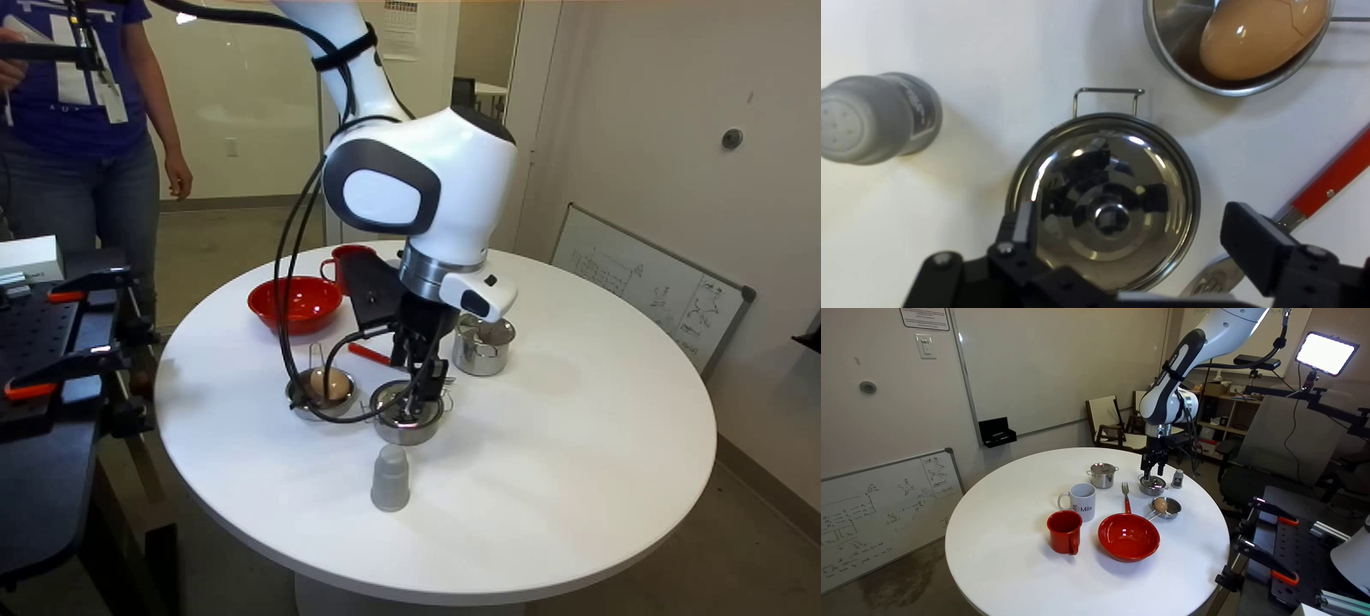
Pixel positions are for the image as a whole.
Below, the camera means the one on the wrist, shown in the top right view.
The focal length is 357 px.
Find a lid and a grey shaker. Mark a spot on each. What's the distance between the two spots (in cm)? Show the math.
Lid: pixel (1108, 189), depth ≈ 17.6 cm
Grey shaker: pixel (872, 119), depth ≈ 13.6 cm
Difference in the image plane ≈ 9.9 cm
Depth difference = 17.6 - 13.6 = 4.0 cm
Distance = √(difference in the image plane² + depth difference²) = √(9.9² + 4.0²) = 10.7 cm
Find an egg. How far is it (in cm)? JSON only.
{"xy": [1261, 39], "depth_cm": 16.5}
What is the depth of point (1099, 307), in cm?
8.5
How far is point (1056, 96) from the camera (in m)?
0.20
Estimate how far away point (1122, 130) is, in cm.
17.5
